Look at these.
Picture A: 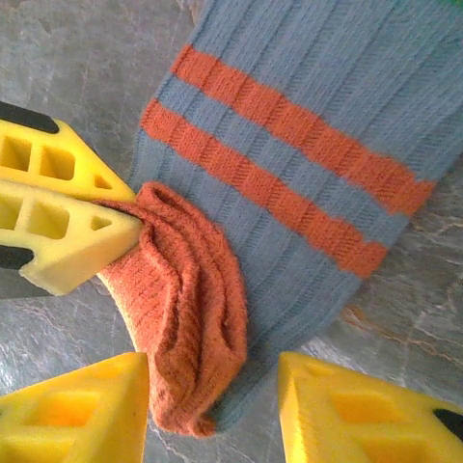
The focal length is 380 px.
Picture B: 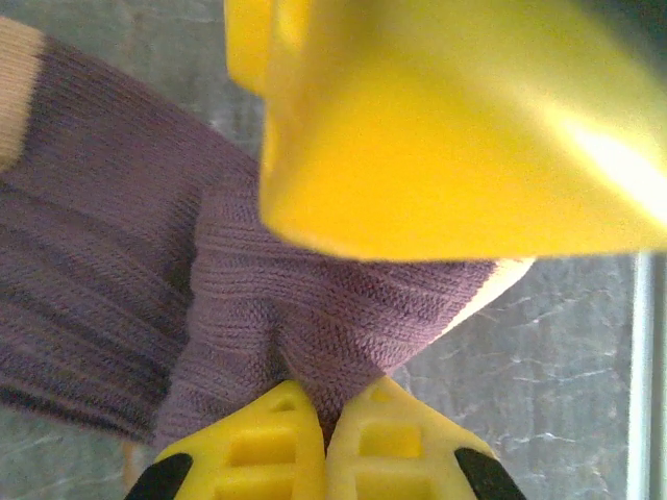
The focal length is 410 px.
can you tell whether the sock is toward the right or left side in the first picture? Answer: Right
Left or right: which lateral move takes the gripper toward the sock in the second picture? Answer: Left
